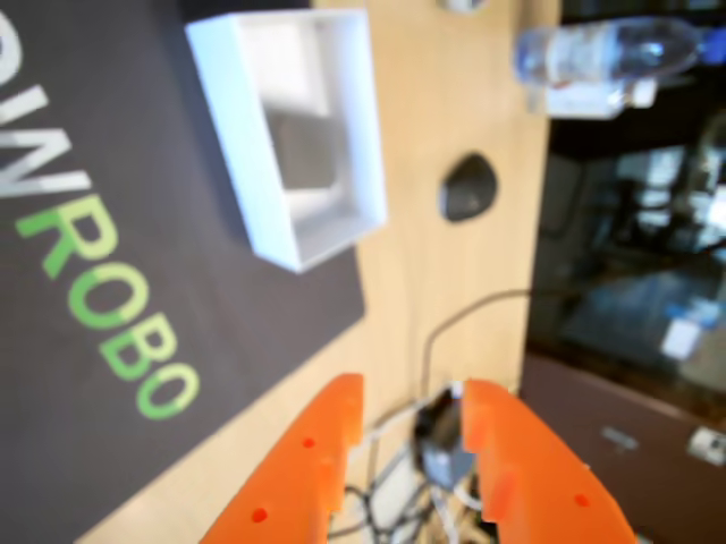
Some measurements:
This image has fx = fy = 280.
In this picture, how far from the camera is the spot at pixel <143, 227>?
5.9 inches from the camera.
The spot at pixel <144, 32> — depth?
Close to 5.3 inches.
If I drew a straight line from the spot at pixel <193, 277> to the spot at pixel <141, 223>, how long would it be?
About 1.5 inches.
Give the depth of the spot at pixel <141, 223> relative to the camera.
Approximately 5.9 inches.
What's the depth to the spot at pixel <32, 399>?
About 5.4 inches from the camera.
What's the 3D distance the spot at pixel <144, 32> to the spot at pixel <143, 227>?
Somewhere around 3.8 inches.
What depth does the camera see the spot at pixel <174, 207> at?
About 6.2 inches.
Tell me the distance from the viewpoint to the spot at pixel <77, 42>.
It's roughly 4.8 inches from the lens.
